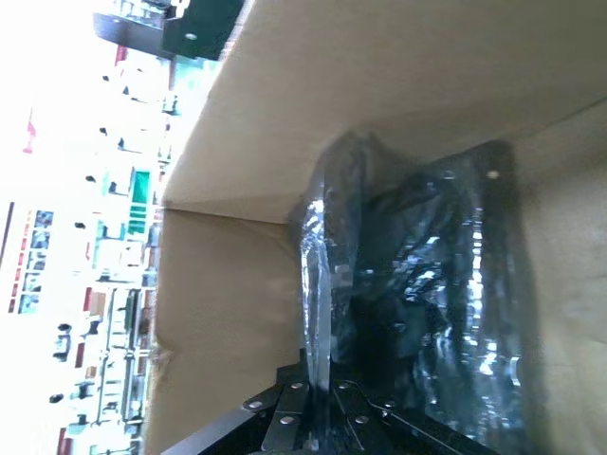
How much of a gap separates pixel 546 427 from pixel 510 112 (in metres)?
0.16

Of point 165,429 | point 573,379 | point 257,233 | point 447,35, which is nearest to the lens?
point 447,35

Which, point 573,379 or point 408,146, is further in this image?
point 408,146

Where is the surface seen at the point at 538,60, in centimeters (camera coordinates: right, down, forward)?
(9.7, -6.8, 15.1)

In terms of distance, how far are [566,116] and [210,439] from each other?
0.21 m

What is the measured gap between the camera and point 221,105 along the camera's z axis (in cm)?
17.8

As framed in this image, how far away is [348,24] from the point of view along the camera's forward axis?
132mm

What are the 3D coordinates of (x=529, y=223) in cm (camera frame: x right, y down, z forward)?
(12.3, -0.1, 19.9)

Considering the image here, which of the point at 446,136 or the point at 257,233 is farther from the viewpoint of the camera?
the point at 257,233

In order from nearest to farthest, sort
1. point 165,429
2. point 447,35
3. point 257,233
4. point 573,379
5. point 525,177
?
point 447,35
point 573,379
point 525,177
point 165,429
point 257,233

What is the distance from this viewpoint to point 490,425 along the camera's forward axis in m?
0.19

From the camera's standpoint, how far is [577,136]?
0.18 metres

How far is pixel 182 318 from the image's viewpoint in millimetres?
271

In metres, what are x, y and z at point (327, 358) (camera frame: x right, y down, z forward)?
(0.011, 0.055, 0.154)

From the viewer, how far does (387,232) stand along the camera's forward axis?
0.817ft

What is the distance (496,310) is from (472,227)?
46mm

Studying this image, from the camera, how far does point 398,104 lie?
0.590 feet

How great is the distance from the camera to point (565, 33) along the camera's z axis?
138 millimetres

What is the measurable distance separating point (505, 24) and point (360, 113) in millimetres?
71

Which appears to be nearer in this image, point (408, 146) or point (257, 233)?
point (408, 146)

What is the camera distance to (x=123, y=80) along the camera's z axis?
4810 millimetres

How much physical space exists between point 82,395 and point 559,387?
4856mm
